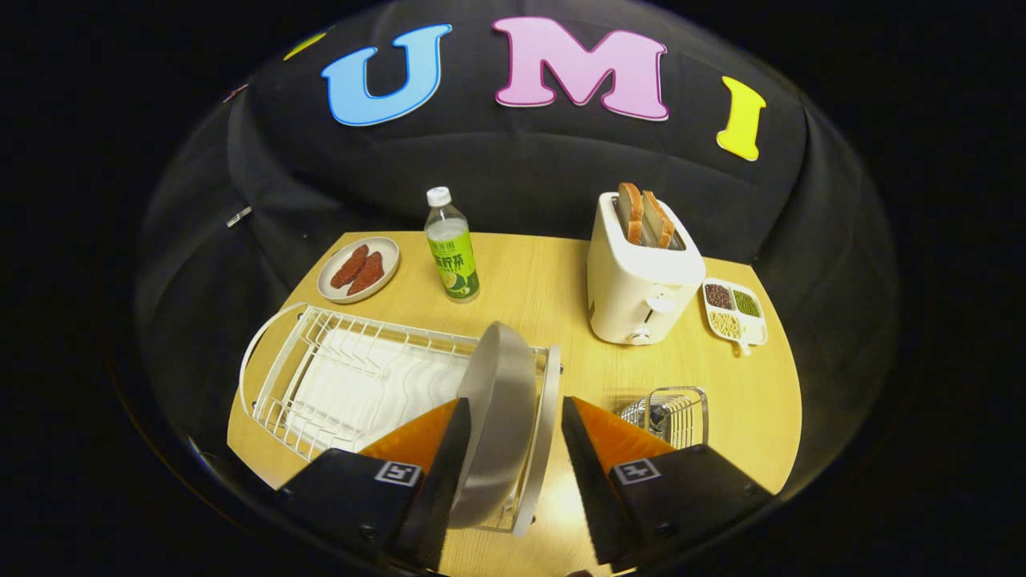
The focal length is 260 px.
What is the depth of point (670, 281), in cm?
24.8
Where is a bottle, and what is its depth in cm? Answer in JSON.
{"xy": [450, 245], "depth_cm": 32.4}
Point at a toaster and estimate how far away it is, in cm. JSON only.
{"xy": [640, 277], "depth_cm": 25.3}
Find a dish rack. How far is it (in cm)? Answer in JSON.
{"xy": [353, 377], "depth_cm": 30.9}
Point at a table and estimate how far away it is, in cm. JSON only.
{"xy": [544, 281], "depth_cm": 45.9}
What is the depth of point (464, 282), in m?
0.38
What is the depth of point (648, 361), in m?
0.34
